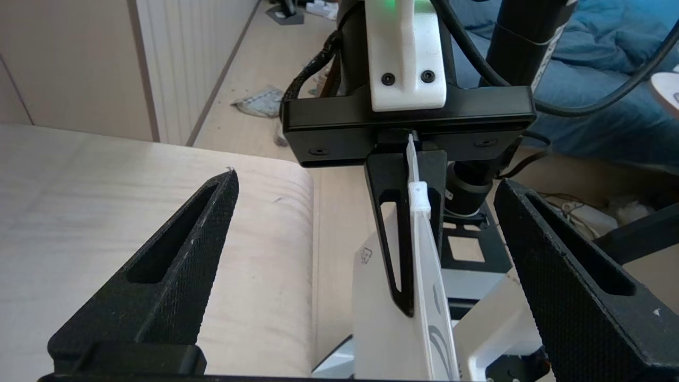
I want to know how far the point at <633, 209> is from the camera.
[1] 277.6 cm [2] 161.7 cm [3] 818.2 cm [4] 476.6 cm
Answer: 2
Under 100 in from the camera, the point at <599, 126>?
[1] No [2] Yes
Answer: 2
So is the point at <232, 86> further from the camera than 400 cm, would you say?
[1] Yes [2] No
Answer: 2
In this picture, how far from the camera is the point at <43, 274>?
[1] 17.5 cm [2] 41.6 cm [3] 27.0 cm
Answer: 3
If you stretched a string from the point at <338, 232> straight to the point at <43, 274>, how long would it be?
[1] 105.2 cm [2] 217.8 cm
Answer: 1
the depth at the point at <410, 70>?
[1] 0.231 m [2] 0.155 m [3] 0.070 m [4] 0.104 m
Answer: 2
